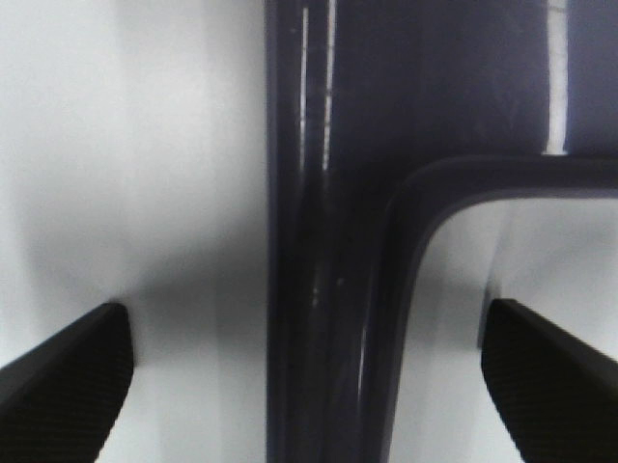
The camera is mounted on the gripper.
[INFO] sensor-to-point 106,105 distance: 4.4 inches.
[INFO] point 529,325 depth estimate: 4.0 inches.
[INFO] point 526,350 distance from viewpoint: 4.0 inches.
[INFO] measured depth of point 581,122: 4.5 inches.
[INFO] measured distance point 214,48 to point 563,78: 3.2 inches.
